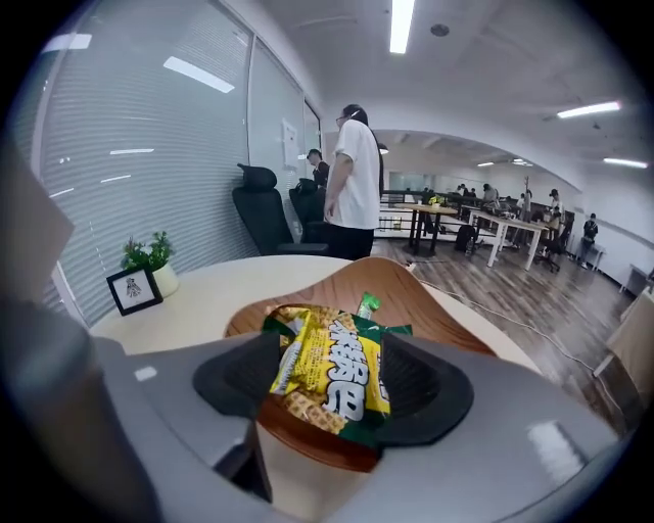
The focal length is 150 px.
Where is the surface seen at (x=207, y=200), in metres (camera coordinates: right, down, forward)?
(-0.646, -0.304, 0.660)

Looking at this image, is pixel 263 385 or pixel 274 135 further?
pixel 274 135

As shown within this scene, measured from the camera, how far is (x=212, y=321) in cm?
24.4

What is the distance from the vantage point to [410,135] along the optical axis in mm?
2349

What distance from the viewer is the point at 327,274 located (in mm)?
400

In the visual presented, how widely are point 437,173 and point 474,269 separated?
2.332m

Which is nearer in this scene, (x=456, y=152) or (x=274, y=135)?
(x=274, y=135)

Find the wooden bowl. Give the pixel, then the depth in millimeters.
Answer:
[409,297], 204 millimeters

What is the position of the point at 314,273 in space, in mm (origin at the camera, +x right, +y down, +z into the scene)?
(-44, 40, 412)

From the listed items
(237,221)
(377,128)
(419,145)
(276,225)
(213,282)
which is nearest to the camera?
(213,282)

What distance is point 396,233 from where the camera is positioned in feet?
9.947

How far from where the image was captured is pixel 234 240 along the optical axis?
0.878 metres

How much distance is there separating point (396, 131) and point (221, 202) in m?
3.093

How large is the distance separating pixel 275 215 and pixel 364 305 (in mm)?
999

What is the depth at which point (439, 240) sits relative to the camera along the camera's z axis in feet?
9.165

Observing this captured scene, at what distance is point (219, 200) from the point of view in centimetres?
73.3

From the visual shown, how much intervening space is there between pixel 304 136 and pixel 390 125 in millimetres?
1656

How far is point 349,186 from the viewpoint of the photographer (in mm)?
815
